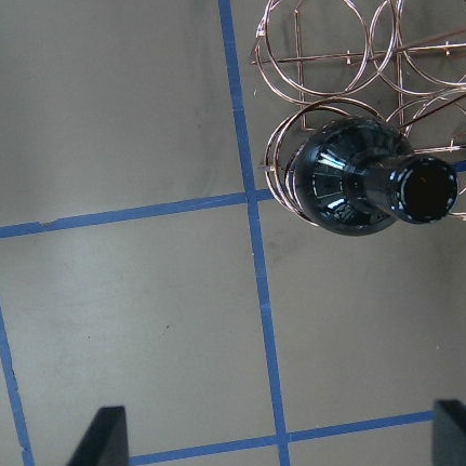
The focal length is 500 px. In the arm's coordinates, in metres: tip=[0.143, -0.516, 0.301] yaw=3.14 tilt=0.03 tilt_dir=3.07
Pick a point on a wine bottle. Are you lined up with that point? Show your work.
Wine bottle: pixel (362, 181)
Going straight down, the gripper lands at: (242, 262)
Offset right in the image ~ 0.053 m
Offset up in the image ~ 0.073 m
Image right, in the arm's axes = (cos(yaw), sin(yaw)) = (cos(3.14), sin(3.14)) = (-1.000, 0.002)
Image up, in the arm's axes = (-sin(yaw), cos(yaw)) = (-0.002, -1.000)
Move = offset right * image right + offset up * image up = 0.053 * (-1.000, 0.002) + 0.073 * (-0.002, -1.000) = (-0.053, -0.073) m
New position = tip + move = (0.143, -0.516) + (-0.053, -0.073) = (0.090, -0.589) m
Distance to move = sqrt((-0.053)**2 + (-0.073)**2) = 0.090 m
Lined up (within 0.02 m)? 0.090 >= 0.02, so no
